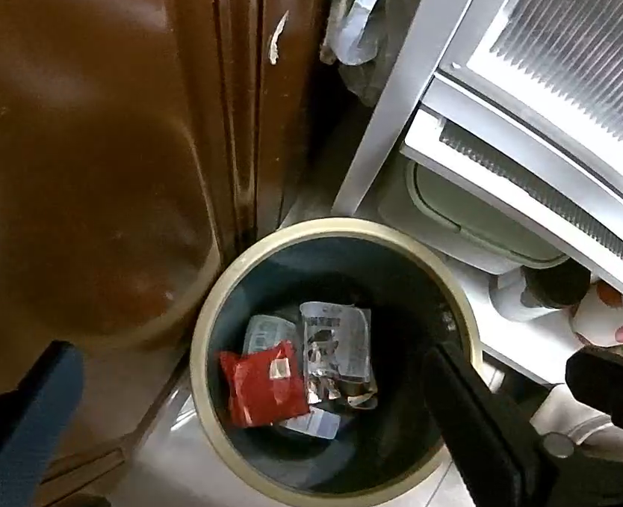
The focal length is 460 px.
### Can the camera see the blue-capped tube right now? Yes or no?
no

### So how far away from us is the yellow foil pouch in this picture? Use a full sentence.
I don't see any yellow foil pouch in this image.

